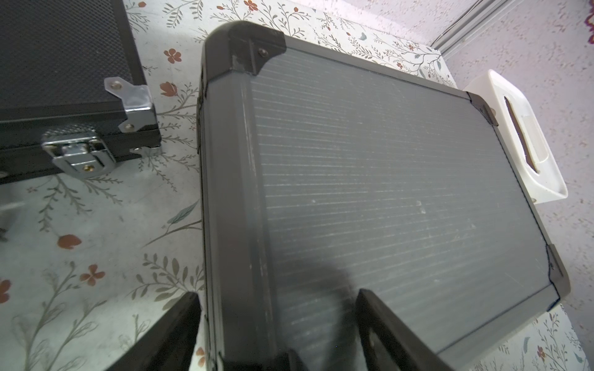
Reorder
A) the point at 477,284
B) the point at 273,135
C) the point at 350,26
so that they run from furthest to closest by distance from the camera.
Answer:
the point at 350,26
the point at 477,284
the point at 273,135

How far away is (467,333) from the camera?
0.378 ft

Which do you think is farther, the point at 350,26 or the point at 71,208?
the point at 350,26

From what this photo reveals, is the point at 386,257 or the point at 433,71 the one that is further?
the point at 433,71

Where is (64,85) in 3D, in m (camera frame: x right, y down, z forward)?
(-0.120, -0.051, 0.114)

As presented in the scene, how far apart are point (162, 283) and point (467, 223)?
22.4 cm

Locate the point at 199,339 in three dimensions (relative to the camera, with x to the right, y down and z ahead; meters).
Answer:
(-0.060, 0.106, 0.150)

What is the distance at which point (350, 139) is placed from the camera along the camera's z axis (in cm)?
12.6

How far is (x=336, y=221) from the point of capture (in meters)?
0.10

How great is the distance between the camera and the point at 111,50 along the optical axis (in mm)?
130

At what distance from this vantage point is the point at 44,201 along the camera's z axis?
14.2 centimetres

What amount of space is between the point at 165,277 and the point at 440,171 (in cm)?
21.6

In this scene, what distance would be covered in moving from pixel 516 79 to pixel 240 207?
0.68 meters

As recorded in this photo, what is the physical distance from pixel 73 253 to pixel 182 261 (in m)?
0.07

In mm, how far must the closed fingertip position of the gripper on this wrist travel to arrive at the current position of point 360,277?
38

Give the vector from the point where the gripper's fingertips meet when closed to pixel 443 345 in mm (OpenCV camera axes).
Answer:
(82, 26, 10)

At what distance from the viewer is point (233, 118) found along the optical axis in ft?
0.32

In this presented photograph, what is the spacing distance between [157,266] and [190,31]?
22.8 cm

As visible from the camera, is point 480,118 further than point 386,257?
Yes

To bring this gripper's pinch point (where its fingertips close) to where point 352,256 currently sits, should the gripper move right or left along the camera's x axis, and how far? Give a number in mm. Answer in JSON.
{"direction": "right", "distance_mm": 34}

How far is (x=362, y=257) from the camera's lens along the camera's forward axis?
0.10 metres

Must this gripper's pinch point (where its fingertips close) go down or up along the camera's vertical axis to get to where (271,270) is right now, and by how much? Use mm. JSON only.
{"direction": "up", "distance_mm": 18}

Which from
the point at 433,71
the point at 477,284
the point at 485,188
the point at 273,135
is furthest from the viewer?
the point at 433,71

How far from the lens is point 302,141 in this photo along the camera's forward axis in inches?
4.34

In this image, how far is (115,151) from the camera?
0.487 ft

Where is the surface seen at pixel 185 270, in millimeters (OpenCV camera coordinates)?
(-74, 62, 160)

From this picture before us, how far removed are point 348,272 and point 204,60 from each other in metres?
0.13
